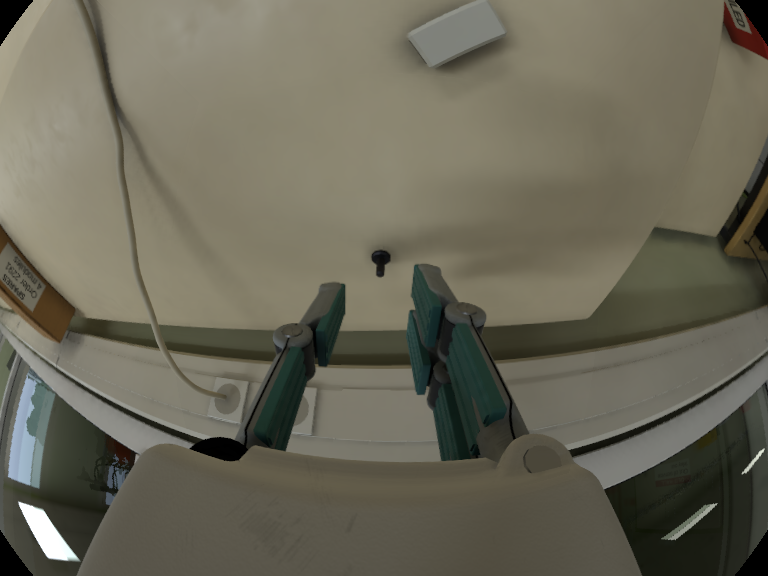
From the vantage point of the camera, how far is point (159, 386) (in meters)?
0.256

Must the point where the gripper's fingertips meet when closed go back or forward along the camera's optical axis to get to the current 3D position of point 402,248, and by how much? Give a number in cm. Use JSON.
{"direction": "forward", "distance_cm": 5.4}

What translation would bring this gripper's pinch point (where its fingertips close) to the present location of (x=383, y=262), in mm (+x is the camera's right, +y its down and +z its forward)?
(3, -31, 54)

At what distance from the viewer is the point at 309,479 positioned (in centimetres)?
3.3

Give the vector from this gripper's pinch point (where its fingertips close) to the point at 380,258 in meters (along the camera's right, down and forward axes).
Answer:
(0.001, -0.034, 0.055)

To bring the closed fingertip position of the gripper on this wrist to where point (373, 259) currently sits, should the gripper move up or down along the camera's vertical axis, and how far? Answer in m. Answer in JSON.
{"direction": "up", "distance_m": 0.033}

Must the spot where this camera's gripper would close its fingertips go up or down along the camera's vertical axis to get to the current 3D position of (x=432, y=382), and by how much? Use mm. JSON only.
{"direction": "down", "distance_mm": 23}

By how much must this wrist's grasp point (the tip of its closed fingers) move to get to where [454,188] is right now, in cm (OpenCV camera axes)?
(4.3, -7.0, 1.4)

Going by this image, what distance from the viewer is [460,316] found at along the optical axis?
0.283 feet

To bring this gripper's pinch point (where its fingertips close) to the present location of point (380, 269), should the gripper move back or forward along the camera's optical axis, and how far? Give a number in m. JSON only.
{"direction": "forward", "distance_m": 0.049}

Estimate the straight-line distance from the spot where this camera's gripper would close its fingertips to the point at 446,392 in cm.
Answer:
5.3

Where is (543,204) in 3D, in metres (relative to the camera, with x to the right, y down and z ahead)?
(0.100, -0.052, 0.146)

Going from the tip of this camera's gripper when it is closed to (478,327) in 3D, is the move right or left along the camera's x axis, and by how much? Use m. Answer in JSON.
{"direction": "right", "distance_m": 0.035}

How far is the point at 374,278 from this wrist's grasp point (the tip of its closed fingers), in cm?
8.3

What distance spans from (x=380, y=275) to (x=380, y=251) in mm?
17

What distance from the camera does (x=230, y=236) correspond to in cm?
17.6

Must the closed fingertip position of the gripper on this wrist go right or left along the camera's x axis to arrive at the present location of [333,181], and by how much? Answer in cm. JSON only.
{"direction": "left", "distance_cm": 2.5}

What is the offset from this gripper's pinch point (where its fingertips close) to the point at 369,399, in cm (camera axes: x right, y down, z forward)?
(-1.0, 9.0, 11.1)
